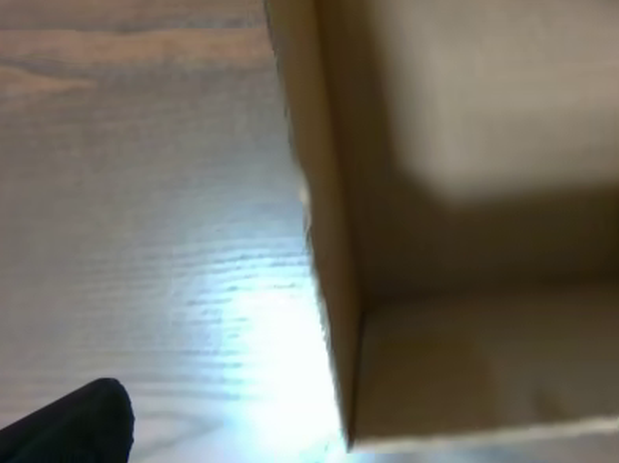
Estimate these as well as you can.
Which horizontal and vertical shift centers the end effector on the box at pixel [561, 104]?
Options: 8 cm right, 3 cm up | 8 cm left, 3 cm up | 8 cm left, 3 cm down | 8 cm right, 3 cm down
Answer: 8 cm right, 3 cm up
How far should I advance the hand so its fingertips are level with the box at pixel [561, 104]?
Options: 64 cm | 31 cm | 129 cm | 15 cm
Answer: 15 cm
